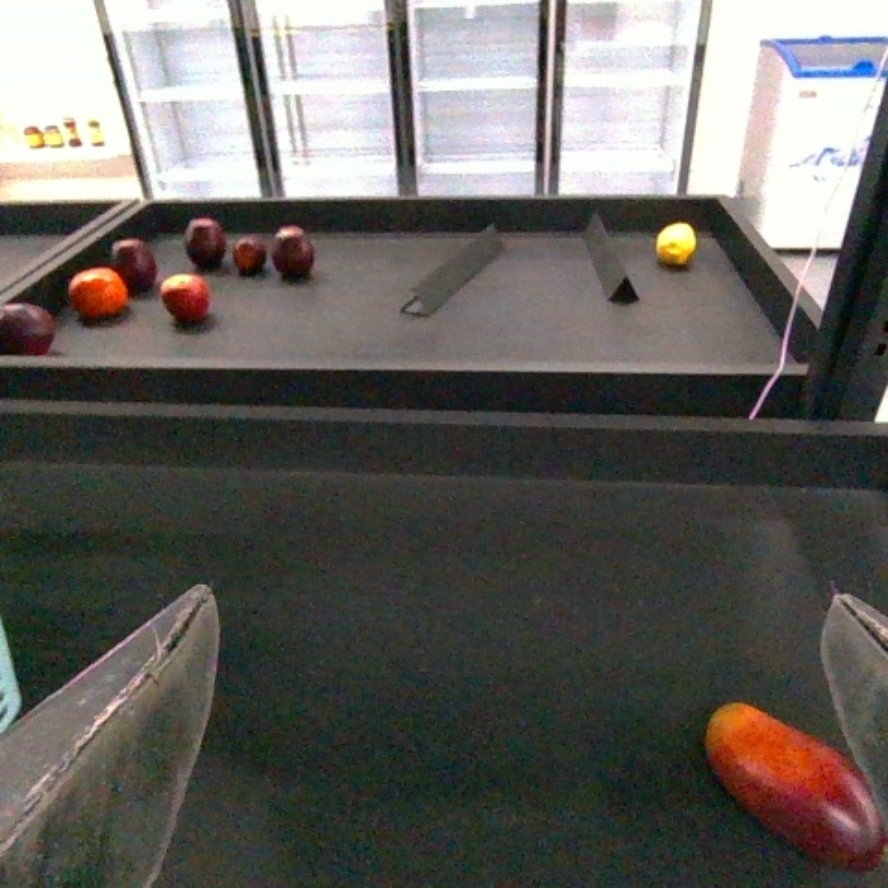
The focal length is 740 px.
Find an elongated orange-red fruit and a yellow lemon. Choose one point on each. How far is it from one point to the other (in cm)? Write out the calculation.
Elongated orange-red fruit: pixel (792, 783), depth ≈ 46.1 cm
Yellow lemon: pixel (676, 243), depth ≈ 128.8 cm
Offset in the image plane ≈ 60.1 cm
Depth offset = 128.8 - 46.1 = 82.7 cm
Distance = √(offset in the image plane² + depth offset²) = √(60.1² + 82.7²) = 102.2 cm
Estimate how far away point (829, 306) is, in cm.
76.1
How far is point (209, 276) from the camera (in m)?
1.300
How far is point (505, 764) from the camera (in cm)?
52.5
